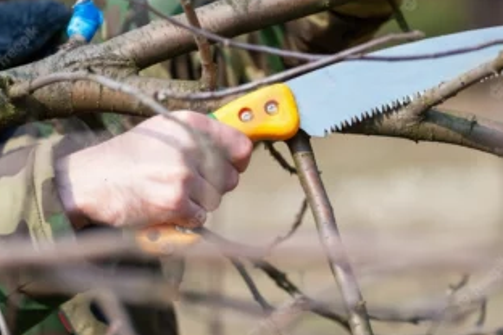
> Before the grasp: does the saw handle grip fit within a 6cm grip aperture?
Yes
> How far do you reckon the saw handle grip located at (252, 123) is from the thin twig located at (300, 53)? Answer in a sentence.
My estimate is 12.1cm.
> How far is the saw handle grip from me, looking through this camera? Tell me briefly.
88.8cm.
